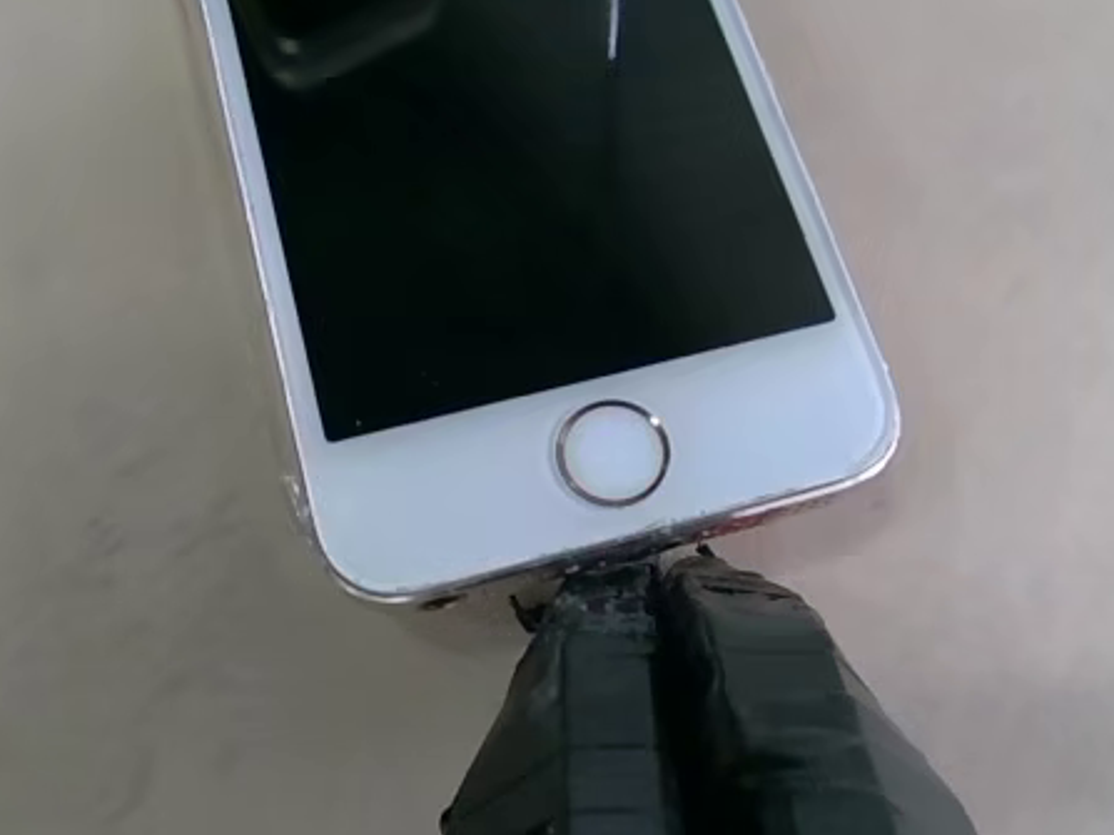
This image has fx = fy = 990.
Question: How broad is the round home button?
Answer: 0.011 metres

